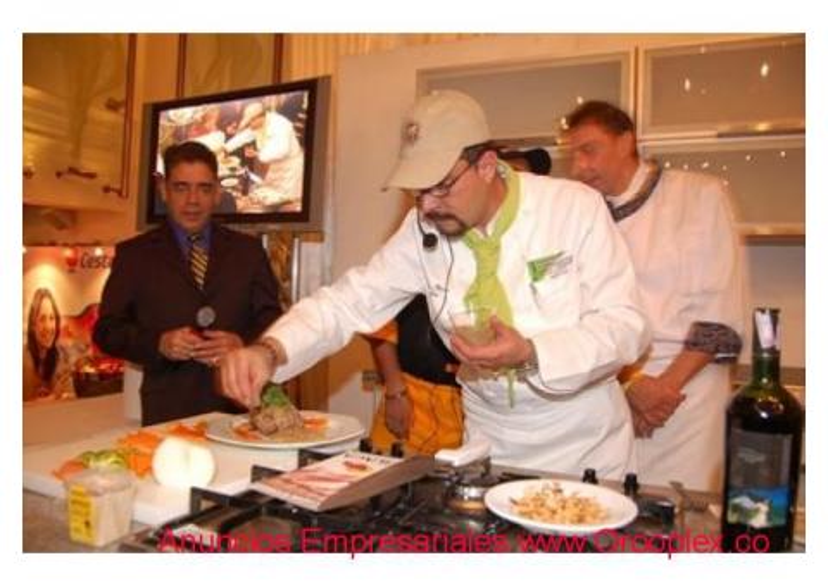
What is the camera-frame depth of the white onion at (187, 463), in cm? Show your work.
Edge pixels: (151, 463), (215, 463)
Actual size parallel to the image plane ≈ 10.8 cm
Apparent size = 215 − 151 = 64 px
Focal length ≈ 690 px
Depth = focal length × actual size ÷ apparent size = 690 × 10.8 ÷ 64 = 116.4 cm
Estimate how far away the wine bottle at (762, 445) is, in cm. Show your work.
Edge pixels: (770, 308), (759, 551)
Actual size parallel to the image plane ≈ 31.3 cm
Apparent size = √((770 − 759)² + (551 − 308)²) = 243 px
Depth = focal length × actual size ÷ apparent size = 690 × 31.3 ÷ 243 = 88.9 cm
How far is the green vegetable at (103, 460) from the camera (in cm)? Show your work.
Edge pixels: (80, 458), (125, 459)
Actual size parallel to the image plane ≈ 7.1 cm
Apparent size = √((125 − 80)² + (459 − 458)²) = 45 px
Depth = focal length × actual size ÷ apparent size = 690 × 7.1 ÷ 45 = 108.9 cm
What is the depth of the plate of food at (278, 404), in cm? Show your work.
Edge pixels: (205, 423), (361, 423)
Actual size parallel to the image plane ≈ 34.2 cm
Apparent size = 361 − 205 = 156 px
Depth = focal length × actual size ÷ apparent size = 690 × 34.2 ÷ 156 = 151.3 cm
